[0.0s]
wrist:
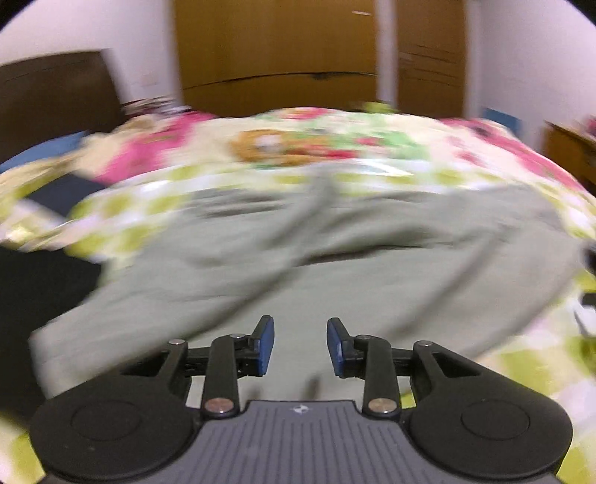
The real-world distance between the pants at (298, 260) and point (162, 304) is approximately 138 millimeters.
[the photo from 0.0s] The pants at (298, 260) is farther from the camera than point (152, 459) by 245 millimeters.
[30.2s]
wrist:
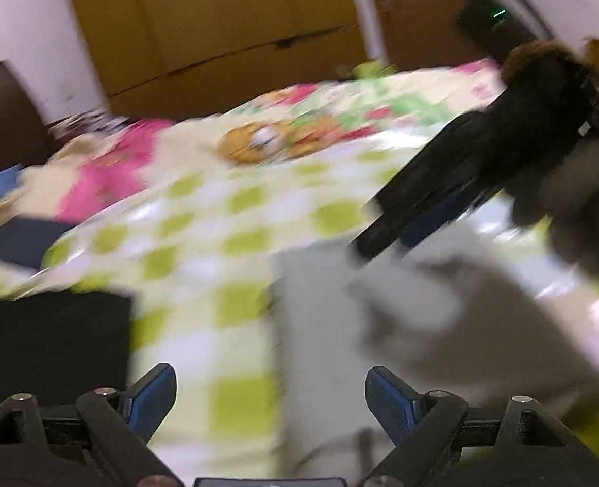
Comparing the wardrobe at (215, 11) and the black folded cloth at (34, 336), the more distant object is the wardrobe.
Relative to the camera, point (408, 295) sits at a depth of 298 millimeters.
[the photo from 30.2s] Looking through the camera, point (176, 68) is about 2080 millimeters away.
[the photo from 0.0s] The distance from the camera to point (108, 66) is 902 millimeters.
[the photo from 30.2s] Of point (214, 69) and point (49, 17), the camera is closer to point (49, 17).
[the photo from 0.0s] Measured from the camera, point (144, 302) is 219 millimeters away.
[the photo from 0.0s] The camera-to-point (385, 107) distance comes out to 1890 millimeters.
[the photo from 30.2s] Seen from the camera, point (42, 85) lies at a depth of 1439 millimeters.
